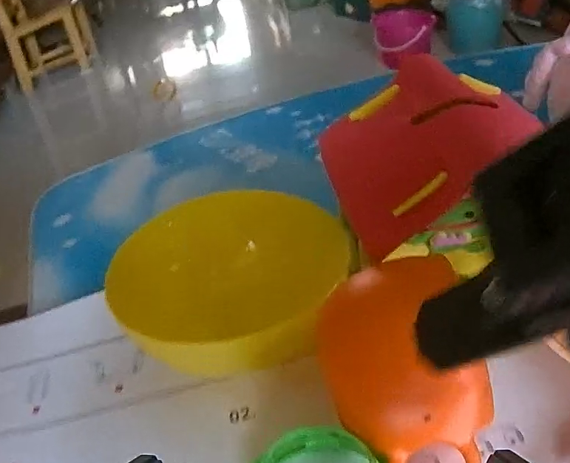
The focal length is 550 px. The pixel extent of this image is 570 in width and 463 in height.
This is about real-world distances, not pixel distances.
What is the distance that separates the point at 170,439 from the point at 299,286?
0.286 ft

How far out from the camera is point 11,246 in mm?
1297

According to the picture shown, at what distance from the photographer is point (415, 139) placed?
19.0 centimetres

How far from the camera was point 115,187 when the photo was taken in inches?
15.98

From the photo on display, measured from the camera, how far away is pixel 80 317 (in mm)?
293

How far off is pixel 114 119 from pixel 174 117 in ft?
0.752

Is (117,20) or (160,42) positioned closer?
(160,42)

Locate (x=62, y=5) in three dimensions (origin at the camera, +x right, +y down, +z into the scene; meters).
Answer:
(-1.003, -1.048, 2.204)

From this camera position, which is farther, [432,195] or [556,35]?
[556,35]

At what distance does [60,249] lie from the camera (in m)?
0.356

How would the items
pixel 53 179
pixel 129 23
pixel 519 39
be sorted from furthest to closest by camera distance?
pixel 129 23
pixel 519 39
pixel 53 179

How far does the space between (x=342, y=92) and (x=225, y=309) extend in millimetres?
278

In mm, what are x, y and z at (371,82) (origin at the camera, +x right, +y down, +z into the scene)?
(74, -135, 477)

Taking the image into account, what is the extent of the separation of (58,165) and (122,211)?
136.9 centimetres

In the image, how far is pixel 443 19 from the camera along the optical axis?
1.803 meters

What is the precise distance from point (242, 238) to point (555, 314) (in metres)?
0.198

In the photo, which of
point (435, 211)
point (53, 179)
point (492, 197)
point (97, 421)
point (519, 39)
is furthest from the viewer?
point (519, 39)

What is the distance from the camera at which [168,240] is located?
0.268 meters

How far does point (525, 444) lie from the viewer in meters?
0.191

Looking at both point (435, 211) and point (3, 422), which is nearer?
point (435, 211)

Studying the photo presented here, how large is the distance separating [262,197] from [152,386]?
105 mm

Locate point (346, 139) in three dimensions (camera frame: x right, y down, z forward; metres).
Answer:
(0.024, -0.036, 0.216)

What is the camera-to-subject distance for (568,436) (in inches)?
7.42
